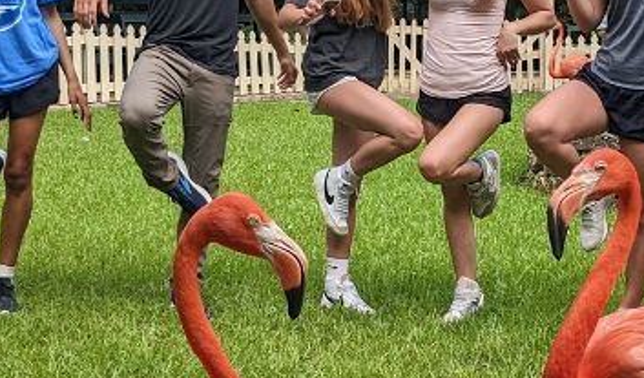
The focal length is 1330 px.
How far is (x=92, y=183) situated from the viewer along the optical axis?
36.1ft

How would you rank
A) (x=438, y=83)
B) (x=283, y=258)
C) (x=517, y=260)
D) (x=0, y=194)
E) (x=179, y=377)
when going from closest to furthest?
(x=283, y=258) → (x=179, y=377) → (x=438, y=83) → (x=517, y=260) → (x=0, y=194)

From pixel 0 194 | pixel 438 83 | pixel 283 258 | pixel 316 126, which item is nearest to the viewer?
pixel 283 258

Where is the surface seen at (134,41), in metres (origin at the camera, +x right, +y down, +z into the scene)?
(-2.60, -2.04, 18.28)

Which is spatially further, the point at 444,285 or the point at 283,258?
the point at 444,285

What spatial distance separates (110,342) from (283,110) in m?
11.3

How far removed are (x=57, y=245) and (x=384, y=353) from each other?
313 cm

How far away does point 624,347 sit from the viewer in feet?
11.2

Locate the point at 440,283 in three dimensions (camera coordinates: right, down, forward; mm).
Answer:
(667, 536, 7559)

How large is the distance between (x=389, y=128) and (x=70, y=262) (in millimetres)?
2471

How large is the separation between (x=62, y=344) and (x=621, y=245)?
316 cm

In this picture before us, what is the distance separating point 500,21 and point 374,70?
0.67m

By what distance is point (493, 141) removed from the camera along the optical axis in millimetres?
13922

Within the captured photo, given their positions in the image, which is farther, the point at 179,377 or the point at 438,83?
the point at 438,83

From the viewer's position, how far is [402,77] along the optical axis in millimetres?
20585

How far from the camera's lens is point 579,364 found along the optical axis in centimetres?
338

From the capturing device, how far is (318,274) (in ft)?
25.3

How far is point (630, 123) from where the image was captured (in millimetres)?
6071

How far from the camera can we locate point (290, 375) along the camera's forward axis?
5.62m

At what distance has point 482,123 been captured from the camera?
21.3 feet

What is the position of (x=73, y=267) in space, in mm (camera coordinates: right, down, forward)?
(-1470, 465, 7807)

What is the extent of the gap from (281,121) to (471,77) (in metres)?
9.39

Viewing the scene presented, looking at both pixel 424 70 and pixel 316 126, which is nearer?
pixel 424 70
